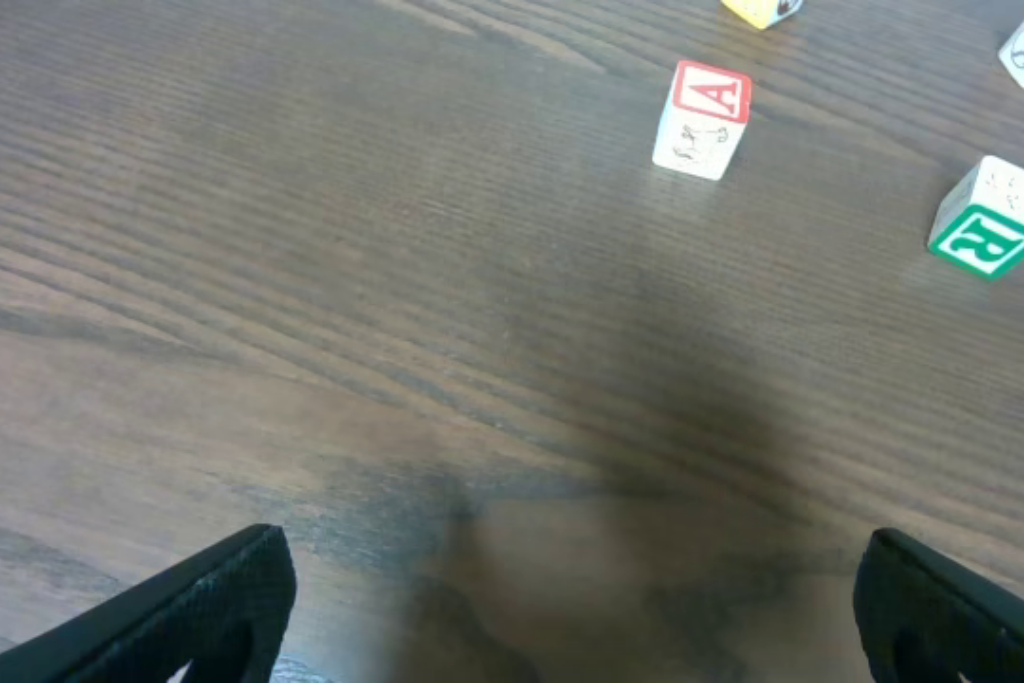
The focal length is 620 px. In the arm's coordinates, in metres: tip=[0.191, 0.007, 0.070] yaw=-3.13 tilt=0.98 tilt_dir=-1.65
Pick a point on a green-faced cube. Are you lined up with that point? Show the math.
Green-faced cube: pixel (996, 209)
Going straight down, the gripper lands at: (522, 618)
Gap right in the image ≈ 0.167 m
Gap up in the image ≈ 0.138 m
Image right, in the arm's axes = (cos(yaw), sin(yaw)) = (cos(-3.13), sin(-3.13)) = (-1.000, -0.012)
Image up, in the arm's axes = (-sin(yaw), cos(yaw)) = (0.012, -1.000)
Move = gap right × image right + gap up × image up = 0.167 × (-1.000, -0.012) + 0.138 × (0.012, -1.000) = (-0.165, -0.140) m
New position = tip + move = (0.191, 0.007) + (-0.165, -0.140) = (0.026, -0.133) m
Length of the move = √((-0.165)² + (-0.140)²) = 0.216 m
Lined up (within 0.02 m)? 0.216 ≥ 0.02, so no
